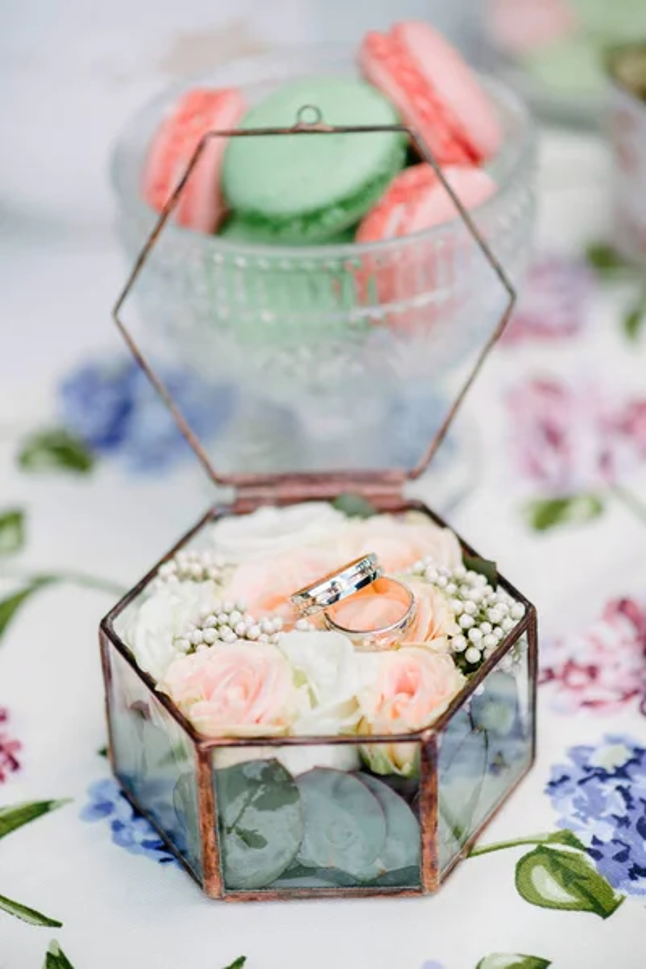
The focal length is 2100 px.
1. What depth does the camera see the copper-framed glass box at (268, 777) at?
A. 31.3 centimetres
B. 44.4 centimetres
B. 44.4 centimetres
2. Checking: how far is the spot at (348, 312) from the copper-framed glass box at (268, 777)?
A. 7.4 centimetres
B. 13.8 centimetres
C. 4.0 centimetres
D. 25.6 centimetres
B. 13.8 centimetres
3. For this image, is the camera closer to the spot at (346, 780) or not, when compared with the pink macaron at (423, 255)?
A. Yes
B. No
A. Yes
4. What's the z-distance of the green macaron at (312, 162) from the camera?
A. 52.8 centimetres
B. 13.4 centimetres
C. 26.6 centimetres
A. 52.8 centimetres
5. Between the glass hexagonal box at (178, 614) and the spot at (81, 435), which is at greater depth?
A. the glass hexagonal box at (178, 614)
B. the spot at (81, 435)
B. the spot at (81, 435)
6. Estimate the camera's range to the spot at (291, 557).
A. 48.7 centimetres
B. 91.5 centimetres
A. 48.7 centimetres
